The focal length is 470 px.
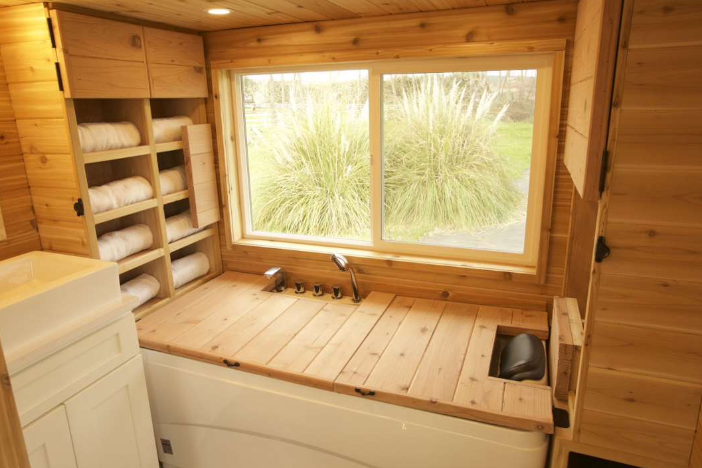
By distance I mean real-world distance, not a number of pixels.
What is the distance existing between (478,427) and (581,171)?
91 centimetres

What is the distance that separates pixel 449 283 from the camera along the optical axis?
2.38 metres

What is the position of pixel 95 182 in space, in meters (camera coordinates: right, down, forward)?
(-1.27, -0.26, 2.32)

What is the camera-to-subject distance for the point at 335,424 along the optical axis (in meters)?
1.80

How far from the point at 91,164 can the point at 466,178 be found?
1.85m

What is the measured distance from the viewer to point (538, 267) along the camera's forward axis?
216 centimetres

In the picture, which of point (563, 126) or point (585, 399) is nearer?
point (585, 399)

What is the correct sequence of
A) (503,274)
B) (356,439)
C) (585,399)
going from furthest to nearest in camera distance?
(503,274) > (356,439) > (585,399)

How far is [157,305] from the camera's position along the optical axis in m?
2.43

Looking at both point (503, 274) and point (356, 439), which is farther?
point (503, 274)

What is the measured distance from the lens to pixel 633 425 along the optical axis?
142 cm

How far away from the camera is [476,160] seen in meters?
2.28

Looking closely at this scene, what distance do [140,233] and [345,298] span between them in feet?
3.65

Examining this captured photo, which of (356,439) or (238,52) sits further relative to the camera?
(238,52)

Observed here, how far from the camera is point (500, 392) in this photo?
1682 millimetres

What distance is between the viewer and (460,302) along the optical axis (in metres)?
2.38

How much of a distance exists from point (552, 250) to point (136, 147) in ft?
6.65

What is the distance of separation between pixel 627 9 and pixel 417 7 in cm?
108

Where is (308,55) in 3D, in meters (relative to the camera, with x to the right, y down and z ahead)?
(-0.22, -0.91, 2.36)

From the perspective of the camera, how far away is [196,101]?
2636mm

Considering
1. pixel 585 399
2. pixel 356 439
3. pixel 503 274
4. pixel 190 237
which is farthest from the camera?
pixel 190 237

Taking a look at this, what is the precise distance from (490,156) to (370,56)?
29.7 inches

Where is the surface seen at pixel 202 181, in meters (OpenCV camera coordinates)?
(-0.83, -0.29, 2.61)
